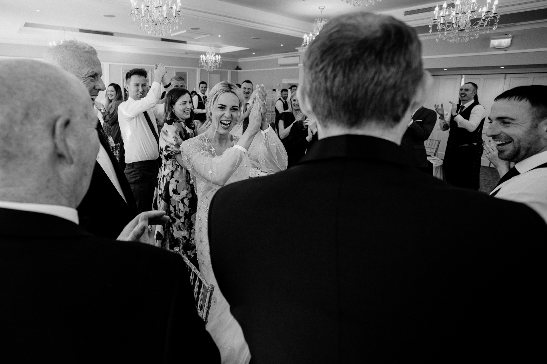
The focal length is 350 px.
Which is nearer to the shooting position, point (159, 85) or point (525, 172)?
point (525, 172)

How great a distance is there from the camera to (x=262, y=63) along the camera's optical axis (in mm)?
15383

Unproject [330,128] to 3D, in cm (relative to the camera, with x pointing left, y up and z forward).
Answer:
(-11, 10, 66)

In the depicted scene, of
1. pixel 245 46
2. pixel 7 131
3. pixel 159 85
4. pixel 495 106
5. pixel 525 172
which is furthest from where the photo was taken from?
pixel 245 46

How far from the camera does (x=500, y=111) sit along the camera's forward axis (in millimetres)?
1697

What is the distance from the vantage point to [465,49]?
8.13 meters

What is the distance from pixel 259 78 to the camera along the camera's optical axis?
15789mm

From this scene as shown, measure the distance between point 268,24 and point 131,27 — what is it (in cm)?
384

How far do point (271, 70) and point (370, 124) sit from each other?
1505 centimetres

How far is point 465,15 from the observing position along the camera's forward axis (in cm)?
517

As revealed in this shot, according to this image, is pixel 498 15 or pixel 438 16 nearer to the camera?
pixel 498 15

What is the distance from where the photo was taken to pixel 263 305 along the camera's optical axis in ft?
2.29

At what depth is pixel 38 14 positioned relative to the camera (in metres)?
8.05

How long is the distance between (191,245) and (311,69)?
6.95ft

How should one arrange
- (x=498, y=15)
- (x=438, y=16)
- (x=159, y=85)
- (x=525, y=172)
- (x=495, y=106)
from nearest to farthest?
(x=525, y=172) < (x=495, y=106) < (x=159, y=85) < (x=498, y=15) < (x=438, y=16)

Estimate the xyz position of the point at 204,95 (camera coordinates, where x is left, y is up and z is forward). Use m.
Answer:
(1.49, 1.86, 7.52)

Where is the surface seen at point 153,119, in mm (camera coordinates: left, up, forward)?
(1248, 655, 3639)

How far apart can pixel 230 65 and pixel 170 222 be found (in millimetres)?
14992

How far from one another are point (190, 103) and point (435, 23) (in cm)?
629

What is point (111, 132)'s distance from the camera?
3.99 metres

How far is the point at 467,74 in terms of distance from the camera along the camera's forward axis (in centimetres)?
887

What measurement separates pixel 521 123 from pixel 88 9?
8.44 metres

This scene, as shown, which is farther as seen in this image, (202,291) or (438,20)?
(438,20)
